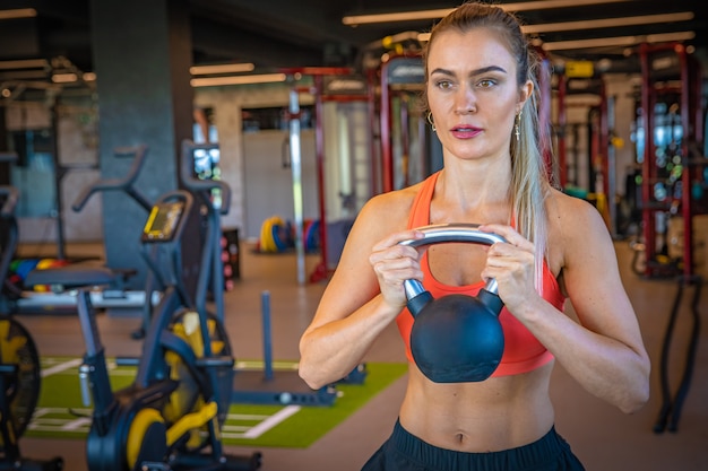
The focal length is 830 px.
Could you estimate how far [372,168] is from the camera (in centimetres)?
916

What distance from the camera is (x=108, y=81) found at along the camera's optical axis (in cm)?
755

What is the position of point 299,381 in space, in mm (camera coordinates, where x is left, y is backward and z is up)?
(314, -4750, -834)

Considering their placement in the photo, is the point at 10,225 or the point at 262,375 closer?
the point at 10,225

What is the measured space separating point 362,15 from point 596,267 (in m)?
9.45

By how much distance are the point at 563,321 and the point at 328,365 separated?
1.36ft

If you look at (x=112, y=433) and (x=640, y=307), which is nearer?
(x=112, y=433)

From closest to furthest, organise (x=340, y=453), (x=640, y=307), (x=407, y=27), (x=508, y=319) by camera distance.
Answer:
(x=508, y=319), (x=340, y=453), (x=640, y=307), (x=407, y=27)

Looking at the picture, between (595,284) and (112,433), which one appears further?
(112,433)

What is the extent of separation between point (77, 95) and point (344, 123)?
31.3ft

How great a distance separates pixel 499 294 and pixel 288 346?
16.6ft

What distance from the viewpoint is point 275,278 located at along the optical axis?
9969mm

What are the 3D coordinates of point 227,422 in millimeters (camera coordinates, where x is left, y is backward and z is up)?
(662, -4359, -985)

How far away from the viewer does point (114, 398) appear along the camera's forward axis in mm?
3004

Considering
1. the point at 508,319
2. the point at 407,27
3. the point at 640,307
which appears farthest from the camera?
the point at 407,27

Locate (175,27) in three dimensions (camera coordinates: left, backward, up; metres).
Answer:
(1.64, -7.63, 1.91)

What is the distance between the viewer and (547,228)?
141 cm

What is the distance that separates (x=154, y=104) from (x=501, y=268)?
266 inches

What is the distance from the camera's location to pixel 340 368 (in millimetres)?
1407

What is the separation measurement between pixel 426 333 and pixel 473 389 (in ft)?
1.39

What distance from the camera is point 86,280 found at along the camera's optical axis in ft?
10.5

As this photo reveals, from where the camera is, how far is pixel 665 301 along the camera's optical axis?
7.36 metres

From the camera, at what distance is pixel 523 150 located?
1.45 meters
